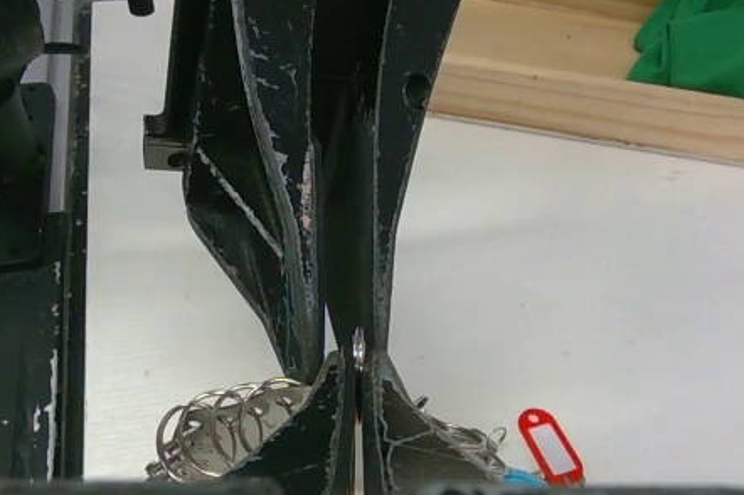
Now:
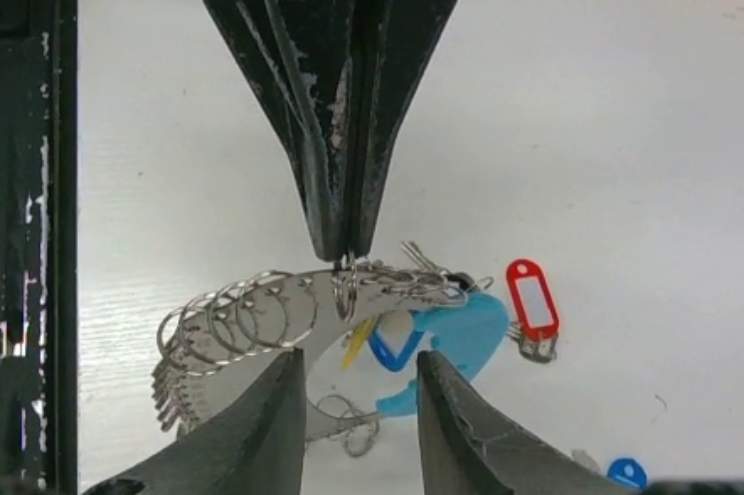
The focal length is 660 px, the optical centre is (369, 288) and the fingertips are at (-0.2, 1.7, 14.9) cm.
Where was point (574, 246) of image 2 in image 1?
[580, 390]
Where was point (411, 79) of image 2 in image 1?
[401, 177]
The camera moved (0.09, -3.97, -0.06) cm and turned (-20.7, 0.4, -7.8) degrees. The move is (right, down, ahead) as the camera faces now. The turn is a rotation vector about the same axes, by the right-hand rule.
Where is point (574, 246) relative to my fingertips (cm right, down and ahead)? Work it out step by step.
Match in image 1: (580, 390)
Lens distortion: small
Without the rotation = (580, 390) rotated by (20.7, -0.4, 7.8) degrees = (576, 177)
Parallax in y = 177 - 246 = -69 px
Pixels from centre = 177 - 288 = -111 px
Depth = (focal length * move down - pixels from centre * move ahead) / parallax = (660 * (-3.97) - (-111) * (-0.06)) / (-69) = (-2620.2 - 6.66) / (-69) = -2626.86 / (-69) = 38.1 cm
Right of the camera = (x - centre x) * depth / focal length = (574 - 369) * 38.1 / 660 = 11.8 cm
Down from the camera = (y - centre y) * depth / focal length = (246 - 288) * 38.1 / 660 = -2.4 cm
Offset = (right, down, depth) - fingertips = (11.8, -2.4, 38.1) - (-0.2, 1.7, 14.9) = (12.0, -4.1, 23.2) cm
Would closing now pinch that exact spot? no
